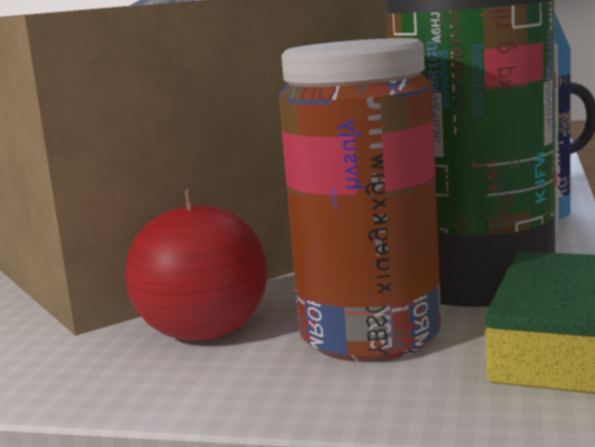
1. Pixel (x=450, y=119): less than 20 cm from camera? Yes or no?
No.
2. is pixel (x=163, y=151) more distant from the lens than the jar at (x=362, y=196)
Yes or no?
Yes.
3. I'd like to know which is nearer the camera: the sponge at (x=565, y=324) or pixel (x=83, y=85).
sponge at (x=565, y=324)
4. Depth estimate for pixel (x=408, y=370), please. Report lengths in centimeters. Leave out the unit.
38.5
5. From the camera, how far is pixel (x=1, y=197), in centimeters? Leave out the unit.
53.7
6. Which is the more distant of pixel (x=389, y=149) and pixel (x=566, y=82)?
pixel (x=566, y=82)
